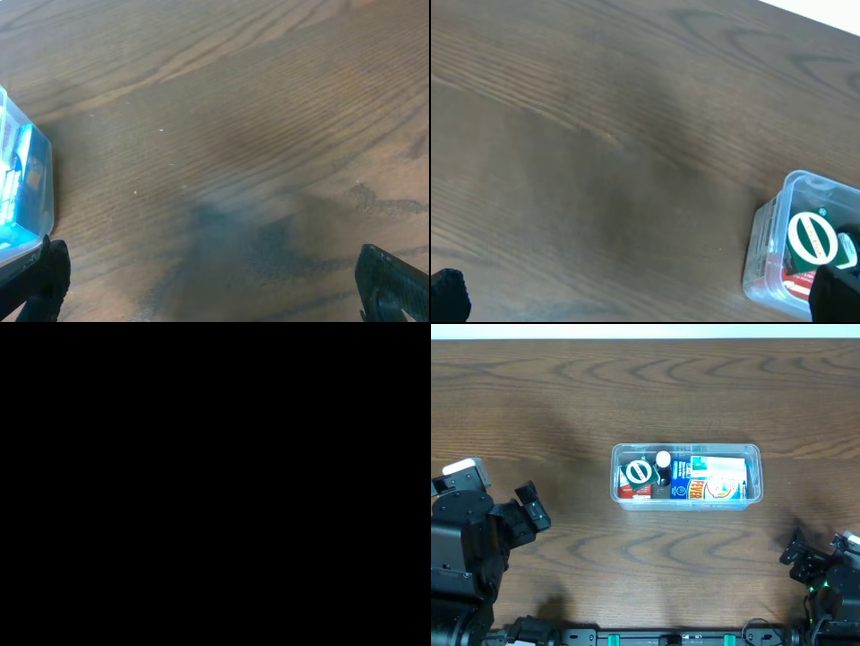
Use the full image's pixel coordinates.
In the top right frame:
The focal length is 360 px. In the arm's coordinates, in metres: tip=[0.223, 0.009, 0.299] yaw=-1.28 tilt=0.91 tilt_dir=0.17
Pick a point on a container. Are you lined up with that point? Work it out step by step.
Container: at (762, 251)
Going straight down, the gripper lands at: (581, 318)
Gap right in the picture ≈ 0.180 m
Gap up in the picture ≈ 0.063 m
Picture right, in the arm's axes = (cos(yaw), sin(yaw)) = (cos(-1.28), sin(-1.28)) = (0.287, -0.958)
Picture up, in the arm's axes = (-sin(yaw), cos(yaw)) = (0.958, 0.287)
Move = gap right · picture right + gap up · picture up = 0.180 · (0.287, -0.958) + 0.063 · (0.958, 0.287) = (0.112, -0.154) m
Goal = tip + move = (0.223, 0.009) + (0.112, -0.154) = (0.335, -0.145) m
Distance to move = √(0.112² + (-0.154)²) = 0.190 m
Lined up (within 0.02 m)? 0.190 ≥ 0.02, so no
